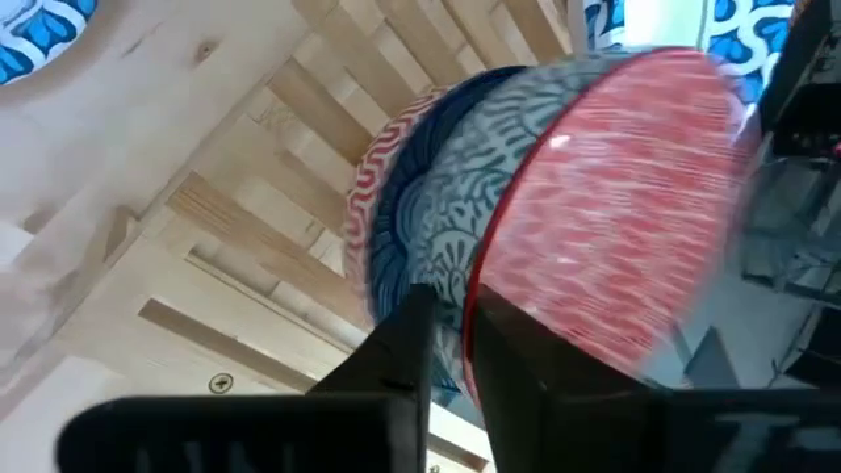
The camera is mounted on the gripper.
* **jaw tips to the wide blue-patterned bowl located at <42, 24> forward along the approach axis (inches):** 5.3
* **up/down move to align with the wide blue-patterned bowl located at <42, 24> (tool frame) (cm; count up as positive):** 7.9
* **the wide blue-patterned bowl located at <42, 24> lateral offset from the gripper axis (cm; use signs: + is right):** -19.5
